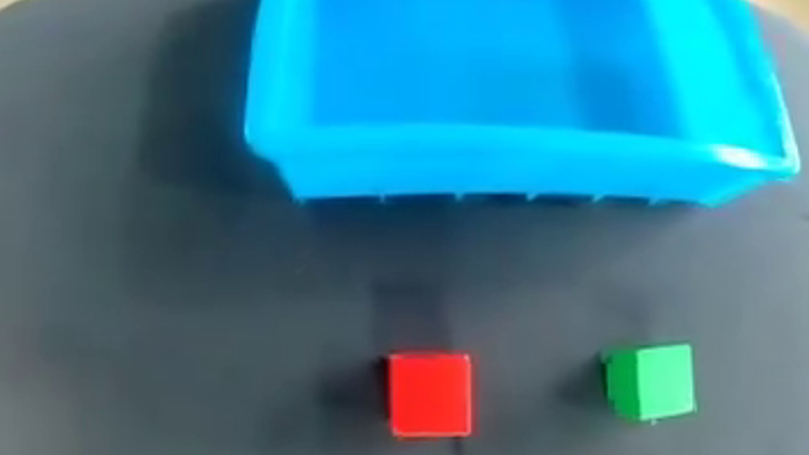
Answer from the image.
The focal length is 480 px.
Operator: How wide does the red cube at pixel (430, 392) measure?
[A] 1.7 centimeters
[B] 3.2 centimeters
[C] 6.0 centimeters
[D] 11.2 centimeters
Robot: B
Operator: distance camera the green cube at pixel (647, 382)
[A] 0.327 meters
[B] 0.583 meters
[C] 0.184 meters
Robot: C
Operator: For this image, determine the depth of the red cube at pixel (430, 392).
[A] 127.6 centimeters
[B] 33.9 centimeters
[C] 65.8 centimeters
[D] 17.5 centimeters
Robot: D
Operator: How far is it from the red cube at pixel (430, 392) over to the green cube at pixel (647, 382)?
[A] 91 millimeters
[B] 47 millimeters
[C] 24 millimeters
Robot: A
